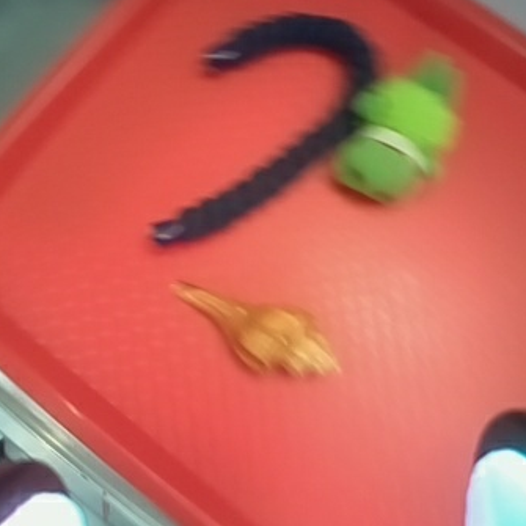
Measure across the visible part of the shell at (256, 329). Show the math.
Physical span ≈ 2.8 cm
Edge pixels: (247, 367), (262, 306)
Apparent span = sqrt((262 - 247)^2 + (367 - 306)^2) = 63 px
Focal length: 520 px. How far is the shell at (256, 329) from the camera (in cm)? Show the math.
Distance = focal length * physical span / apparent span = 520 * 2.8 / 63 = 23.1 cm
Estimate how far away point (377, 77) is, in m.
0.264
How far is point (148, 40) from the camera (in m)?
0.280
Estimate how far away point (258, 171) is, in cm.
25.4
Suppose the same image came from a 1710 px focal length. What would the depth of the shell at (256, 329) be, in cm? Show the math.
Distance = focal length * physical span / apparent span = 1710 * 2.8 / 63 = 76.0 cm
